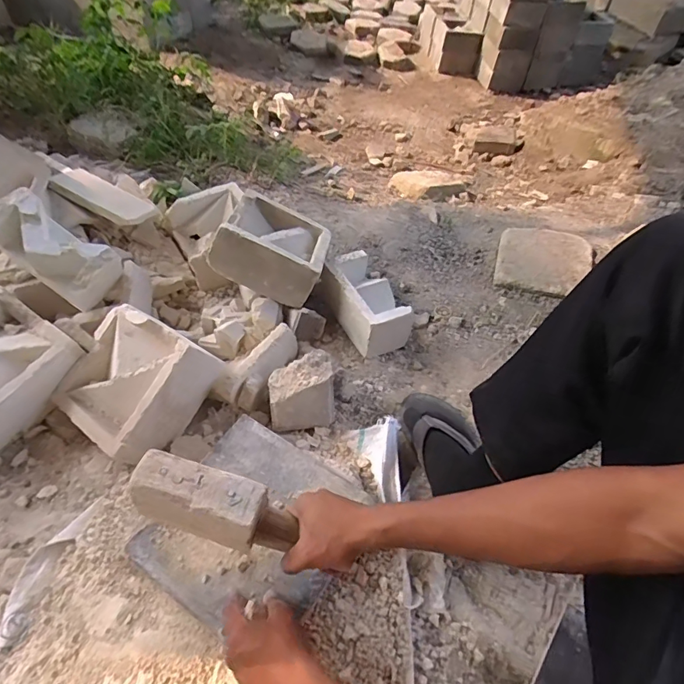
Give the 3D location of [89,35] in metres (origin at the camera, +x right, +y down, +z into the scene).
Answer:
(-0.833, -1.012, 1.519)

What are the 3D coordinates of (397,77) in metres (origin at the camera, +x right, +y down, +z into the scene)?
(0.285, -1.355, 2.331)

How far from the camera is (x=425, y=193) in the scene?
1445mm

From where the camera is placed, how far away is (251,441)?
2.281 ft

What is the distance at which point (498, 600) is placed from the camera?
63.5 cm

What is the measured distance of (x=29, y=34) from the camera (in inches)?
53.45

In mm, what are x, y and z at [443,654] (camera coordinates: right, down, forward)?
(132, 405, 589)

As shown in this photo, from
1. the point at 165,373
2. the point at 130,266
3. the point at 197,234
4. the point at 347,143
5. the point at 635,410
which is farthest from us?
the point at 347,143

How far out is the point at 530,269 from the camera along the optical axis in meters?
1.001

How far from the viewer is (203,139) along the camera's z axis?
4.331 feet

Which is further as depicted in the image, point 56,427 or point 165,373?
point 56,427

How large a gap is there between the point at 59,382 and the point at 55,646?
39.0cm

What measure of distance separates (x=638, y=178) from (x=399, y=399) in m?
1.203

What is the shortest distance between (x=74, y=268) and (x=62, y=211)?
0.856 feet

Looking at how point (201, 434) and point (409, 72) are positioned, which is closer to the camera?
point (201, 434)

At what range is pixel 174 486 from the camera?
1.557ft

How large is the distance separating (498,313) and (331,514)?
0.638 metres

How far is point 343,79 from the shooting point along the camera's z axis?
2.281m

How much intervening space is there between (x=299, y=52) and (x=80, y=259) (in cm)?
204.9

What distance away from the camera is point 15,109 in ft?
4.816

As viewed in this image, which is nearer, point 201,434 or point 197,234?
point 201,434

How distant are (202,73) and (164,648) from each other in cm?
193.8

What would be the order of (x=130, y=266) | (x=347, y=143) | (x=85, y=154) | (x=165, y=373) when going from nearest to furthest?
(x=165, y=373), (x=130, y=266), (x=85, y=154), (x=347, y=143)
